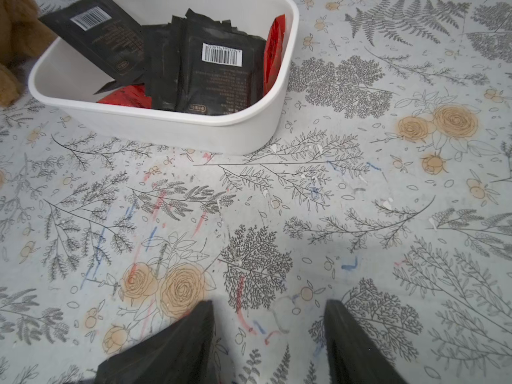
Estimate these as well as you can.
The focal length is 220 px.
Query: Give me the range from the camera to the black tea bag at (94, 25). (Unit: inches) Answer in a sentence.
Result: The distance from the camera to the black tea bag at (94, 25) is 9.3 in.
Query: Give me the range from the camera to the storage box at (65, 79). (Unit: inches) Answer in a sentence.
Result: The distance from the camera to the storage box at (65, 79) is 9.2 in.
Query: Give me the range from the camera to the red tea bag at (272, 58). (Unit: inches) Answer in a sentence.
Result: The distance from the camera to the red tea bag at (272, 58) is 8.0 in.
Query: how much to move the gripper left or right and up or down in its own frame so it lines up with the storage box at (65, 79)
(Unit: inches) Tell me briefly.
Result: Move 8.5 in left and 3.0 in up.
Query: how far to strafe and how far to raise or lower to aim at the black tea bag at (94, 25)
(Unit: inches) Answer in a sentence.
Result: Lining the jaws up with the black tea bag at (94, 25) requires a translation of 7.4 in left and 4.9 in up.
